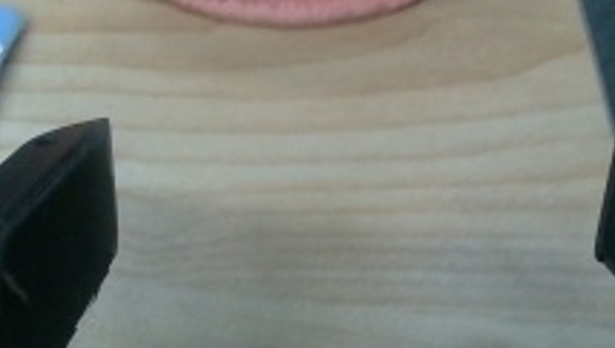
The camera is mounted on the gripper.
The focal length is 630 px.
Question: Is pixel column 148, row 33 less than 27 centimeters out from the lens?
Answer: yes

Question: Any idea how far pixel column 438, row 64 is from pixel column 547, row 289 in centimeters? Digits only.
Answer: 6.2

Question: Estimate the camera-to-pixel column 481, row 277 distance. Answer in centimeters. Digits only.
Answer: 12.7

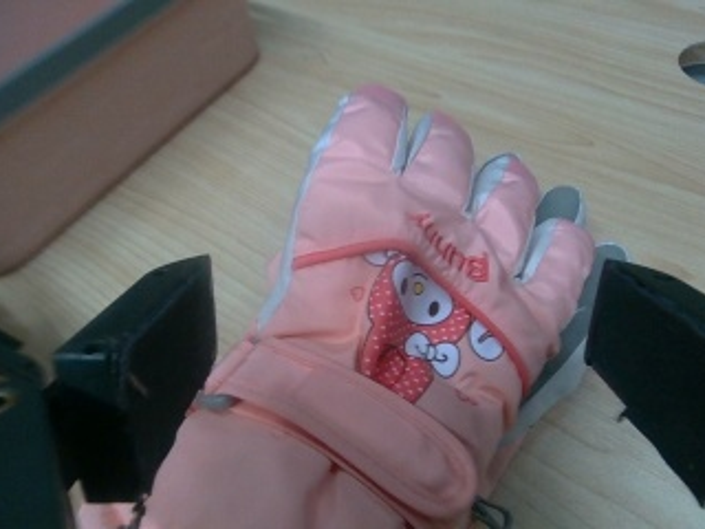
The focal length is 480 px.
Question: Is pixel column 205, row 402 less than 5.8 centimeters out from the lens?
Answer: no

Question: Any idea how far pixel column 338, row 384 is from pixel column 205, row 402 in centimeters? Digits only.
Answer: 3.4

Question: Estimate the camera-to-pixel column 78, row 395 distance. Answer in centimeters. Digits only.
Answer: 6.3

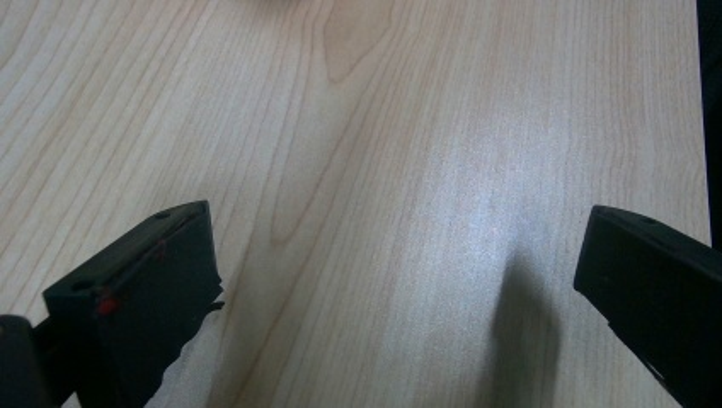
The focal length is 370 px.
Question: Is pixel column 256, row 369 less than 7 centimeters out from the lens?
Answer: no

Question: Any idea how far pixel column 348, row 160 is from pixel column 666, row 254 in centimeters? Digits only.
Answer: 8.1

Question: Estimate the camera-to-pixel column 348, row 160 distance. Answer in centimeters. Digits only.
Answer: 11.7

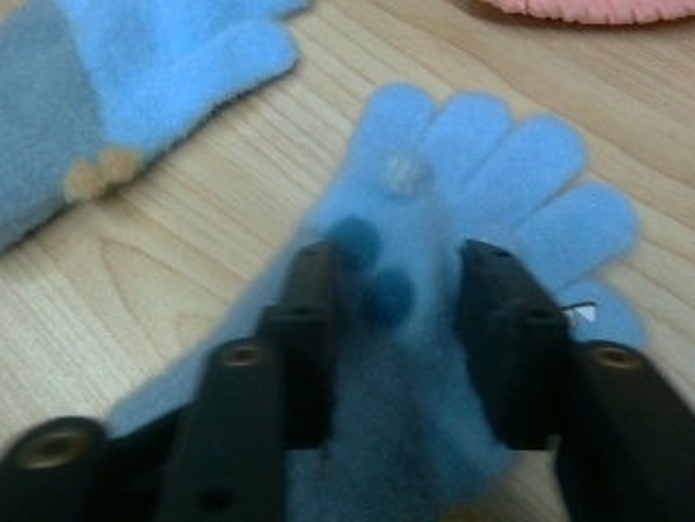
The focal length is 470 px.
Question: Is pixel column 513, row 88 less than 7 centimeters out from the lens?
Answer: no

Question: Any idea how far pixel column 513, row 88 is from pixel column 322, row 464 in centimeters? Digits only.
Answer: 11.7

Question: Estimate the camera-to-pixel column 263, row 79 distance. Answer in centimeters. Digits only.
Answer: 13.8

